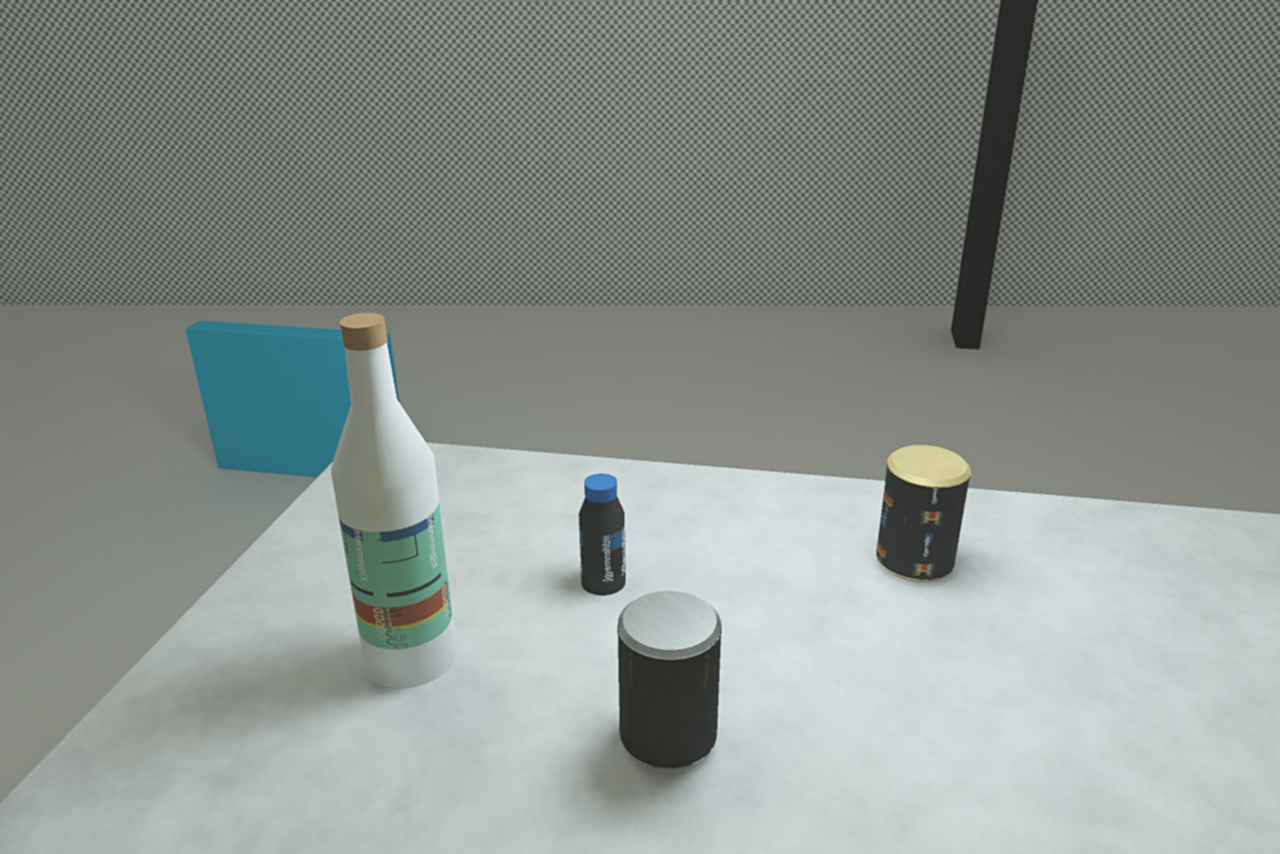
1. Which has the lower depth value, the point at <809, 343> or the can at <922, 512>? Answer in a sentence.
The can at <922, 512> is the nearer one.
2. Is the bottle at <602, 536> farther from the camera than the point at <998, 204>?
No
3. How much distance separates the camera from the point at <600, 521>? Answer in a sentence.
The depth is 0.842 m.
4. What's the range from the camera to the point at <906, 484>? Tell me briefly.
Estimated at 0.854 m.
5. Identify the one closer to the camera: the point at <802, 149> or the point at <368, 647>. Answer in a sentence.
That would be the point at <368, 647>.
